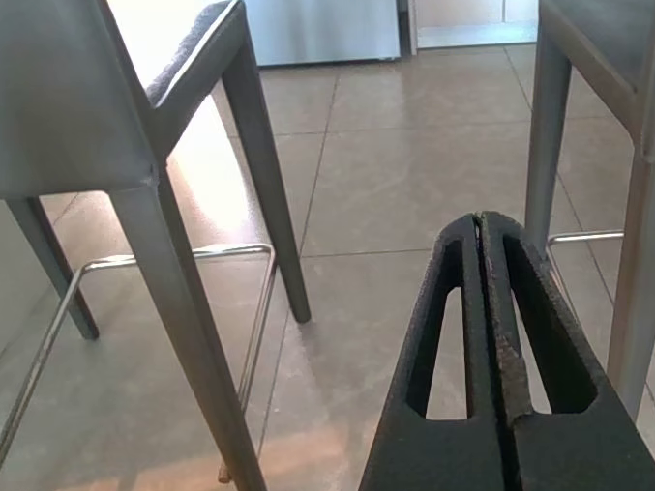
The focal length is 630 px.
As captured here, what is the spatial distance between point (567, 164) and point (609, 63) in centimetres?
101.0

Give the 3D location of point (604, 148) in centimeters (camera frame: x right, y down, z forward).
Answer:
(71.0, -25.0, 152.2)

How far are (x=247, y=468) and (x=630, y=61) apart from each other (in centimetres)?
58.7

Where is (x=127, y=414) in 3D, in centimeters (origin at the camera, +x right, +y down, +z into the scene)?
(-30.4, 26.4, 103.9)

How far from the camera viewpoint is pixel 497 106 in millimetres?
1781

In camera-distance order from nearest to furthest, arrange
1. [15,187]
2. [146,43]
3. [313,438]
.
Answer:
[15,187] < [146,43] < [313,438]

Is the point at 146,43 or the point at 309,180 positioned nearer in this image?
the point at 146,43

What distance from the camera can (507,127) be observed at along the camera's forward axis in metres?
1.671

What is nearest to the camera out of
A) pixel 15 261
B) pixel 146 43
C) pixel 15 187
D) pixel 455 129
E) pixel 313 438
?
pixel 15 187

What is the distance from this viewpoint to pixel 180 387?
1.072m

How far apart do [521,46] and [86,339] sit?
1686mm

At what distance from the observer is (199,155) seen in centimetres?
175.1

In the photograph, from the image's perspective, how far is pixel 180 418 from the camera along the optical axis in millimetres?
1016

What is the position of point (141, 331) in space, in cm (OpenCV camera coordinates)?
(-32.5, 15.5, 119.7)

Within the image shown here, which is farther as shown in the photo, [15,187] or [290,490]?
[290,490]

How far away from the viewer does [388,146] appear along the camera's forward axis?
1.659 metres

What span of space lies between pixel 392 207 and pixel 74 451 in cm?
77.3

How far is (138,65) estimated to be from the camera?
651mm

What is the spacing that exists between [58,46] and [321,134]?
1318 mm

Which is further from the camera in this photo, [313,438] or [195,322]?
[313,438]

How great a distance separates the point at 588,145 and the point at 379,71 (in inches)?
31.79

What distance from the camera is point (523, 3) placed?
207.6cm

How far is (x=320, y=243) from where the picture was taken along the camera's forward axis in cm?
134.1
